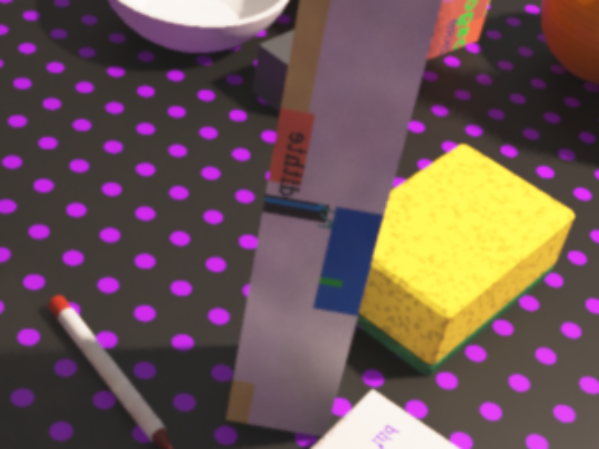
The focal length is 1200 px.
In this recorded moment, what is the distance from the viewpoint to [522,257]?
50.0 cm

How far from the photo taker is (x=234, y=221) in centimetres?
54.3

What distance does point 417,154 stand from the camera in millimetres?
600

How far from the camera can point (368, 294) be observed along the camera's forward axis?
0.492 m

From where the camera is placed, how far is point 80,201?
1.762ft

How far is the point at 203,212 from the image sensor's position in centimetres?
54.4

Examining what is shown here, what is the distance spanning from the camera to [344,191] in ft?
1.240
